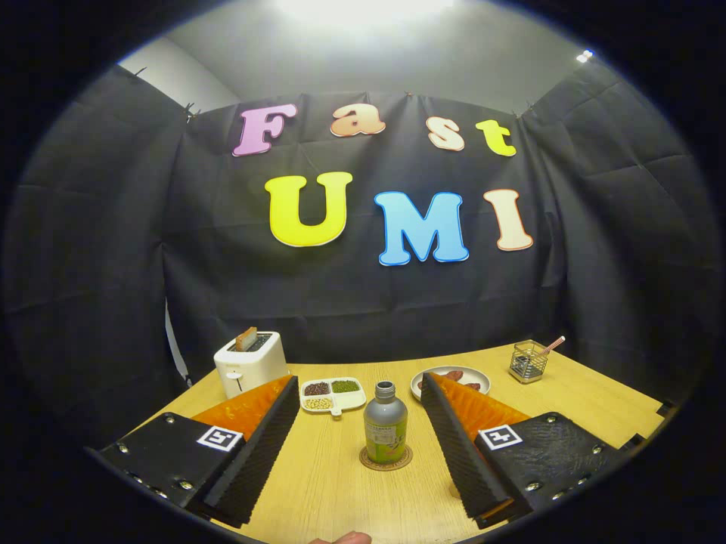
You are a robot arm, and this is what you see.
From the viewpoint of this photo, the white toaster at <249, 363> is 17 in away.
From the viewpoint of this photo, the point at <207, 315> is 30 in away.
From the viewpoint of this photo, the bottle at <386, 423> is 10 in away.
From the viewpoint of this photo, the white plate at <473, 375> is 22 in away.
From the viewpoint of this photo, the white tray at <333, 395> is 19 in away.
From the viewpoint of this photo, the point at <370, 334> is 32 in away.
